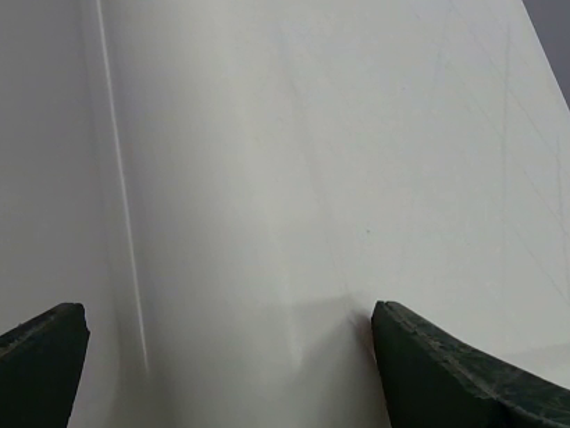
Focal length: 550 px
- Ranking pixel (245, 352) and pixel (445, 412) by distance from the camera, which comes out farther?
- pixel (245, 352)
- which is deeper pixel (9, 236) or pixel (394, 298)
- pixel (9, 236)
- Hey, which is nearer the camera, pixel (316, 220) or pixel (20, 268)?
- pixel (316, 220)
- please estimate depth for pixel (501, 421)
- ~0.075m
